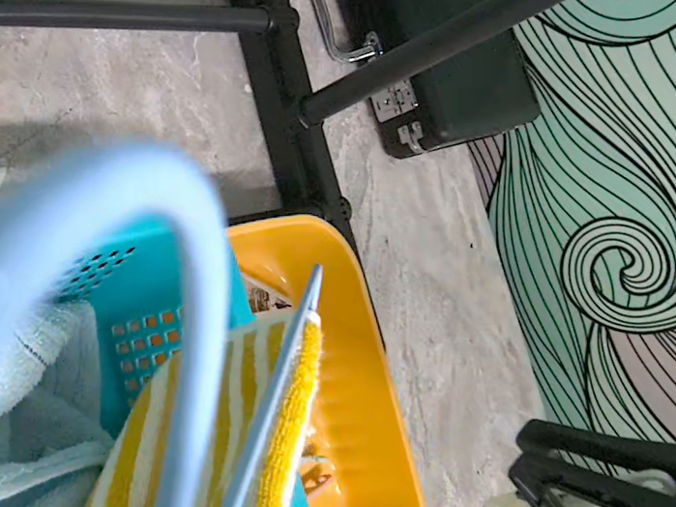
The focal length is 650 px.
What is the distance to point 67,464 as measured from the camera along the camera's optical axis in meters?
0.263

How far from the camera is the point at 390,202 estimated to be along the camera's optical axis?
660mm

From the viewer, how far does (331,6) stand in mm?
647

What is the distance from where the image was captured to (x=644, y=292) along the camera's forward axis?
0.788 m

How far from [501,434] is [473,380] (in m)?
0.058

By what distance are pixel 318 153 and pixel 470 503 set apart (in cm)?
32.9

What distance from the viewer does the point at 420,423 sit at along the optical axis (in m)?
0.625

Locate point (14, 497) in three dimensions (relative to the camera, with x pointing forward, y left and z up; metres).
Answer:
(0.245, 0.131, -0.095)

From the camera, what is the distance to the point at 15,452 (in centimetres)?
28.3

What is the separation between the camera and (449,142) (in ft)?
2.128

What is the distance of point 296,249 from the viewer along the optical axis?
491mm

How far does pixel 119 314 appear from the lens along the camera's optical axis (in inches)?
14.94

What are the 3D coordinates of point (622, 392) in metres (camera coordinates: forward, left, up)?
(0.817, -0.277, -0.133)

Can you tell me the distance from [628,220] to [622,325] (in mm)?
104

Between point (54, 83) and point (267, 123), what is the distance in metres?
0.192

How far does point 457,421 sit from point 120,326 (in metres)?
0.378

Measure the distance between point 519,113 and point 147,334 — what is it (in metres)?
0.511

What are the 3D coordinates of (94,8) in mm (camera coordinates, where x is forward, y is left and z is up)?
(412, 165, 158)
